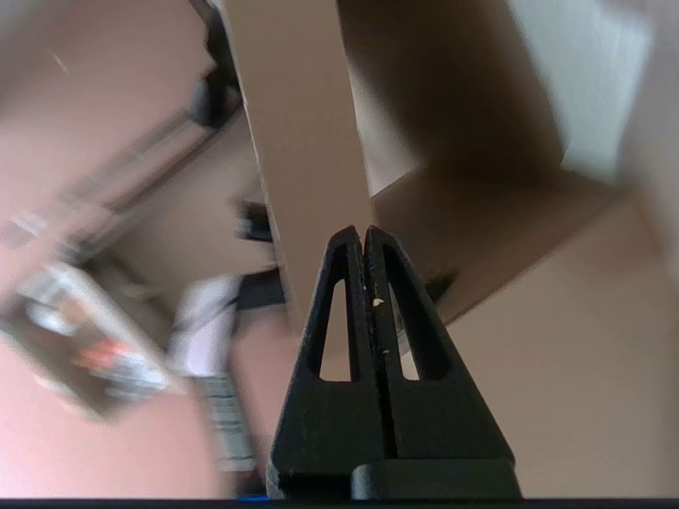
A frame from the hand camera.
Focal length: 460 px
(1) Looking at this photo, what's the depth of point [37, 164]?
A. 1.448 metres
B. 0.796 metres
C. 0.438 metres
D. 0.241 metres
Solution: A
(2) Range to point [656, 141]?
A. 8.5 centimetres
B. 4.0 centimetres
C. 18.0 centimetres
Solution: C
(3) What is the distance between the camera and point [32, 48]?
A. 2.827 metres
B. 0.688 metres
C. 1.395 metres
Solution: C
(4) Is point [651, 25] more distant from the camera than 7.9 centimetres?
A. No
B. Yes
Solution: B
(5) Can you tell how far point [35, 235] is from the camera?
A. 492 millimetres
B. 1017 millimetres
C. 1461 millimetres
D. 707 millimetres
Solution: C
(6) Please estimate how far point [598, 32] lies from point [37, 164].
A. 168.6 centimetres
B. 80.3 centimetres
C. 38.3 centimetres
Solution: A
